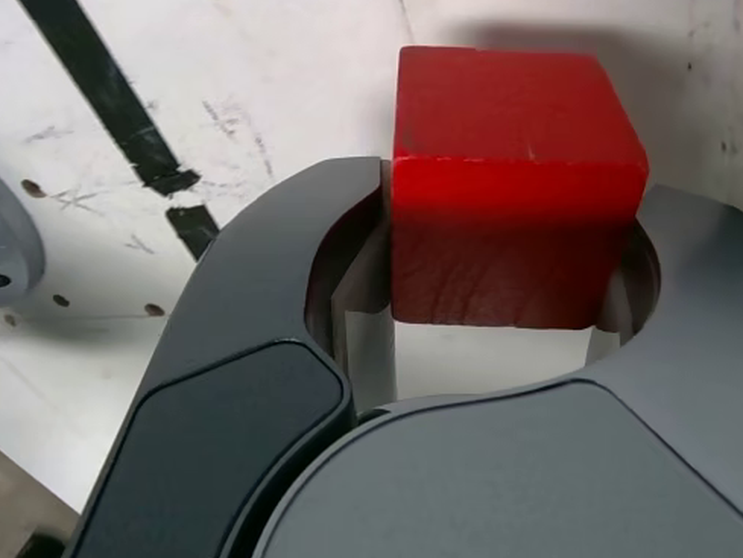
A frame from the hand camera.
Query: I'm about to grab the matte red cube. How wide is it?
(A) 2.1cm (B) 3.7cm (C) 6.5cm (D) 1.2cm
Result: (B)
